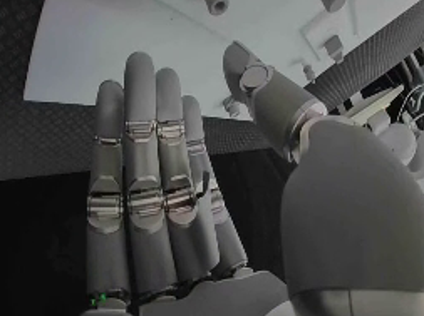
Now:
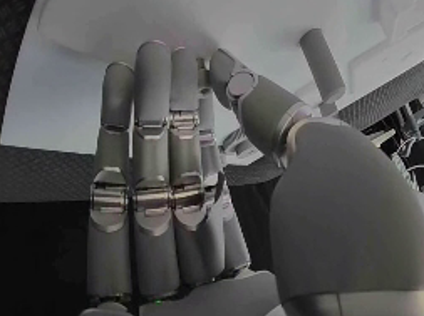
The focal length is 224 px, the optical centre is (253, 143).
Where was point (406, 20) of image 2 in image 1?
out of view
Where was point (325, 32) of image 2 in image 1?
out of view
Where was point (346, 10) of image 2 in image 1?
out of view
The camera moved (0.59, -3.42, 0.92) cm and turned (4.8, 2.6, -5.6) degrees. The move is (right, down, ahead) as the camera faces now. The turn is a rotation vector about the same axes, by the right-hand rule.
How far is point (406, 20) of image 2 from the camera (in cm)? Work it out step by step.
Match in image 1: out of view, so can't triangulate
Estimated depth ≈ 14.4 cm
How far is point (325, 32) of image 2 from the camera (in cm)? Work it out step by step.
Match in image 1: out of view, so can't triangulate
Estimated depth ≈ 13.8 cm
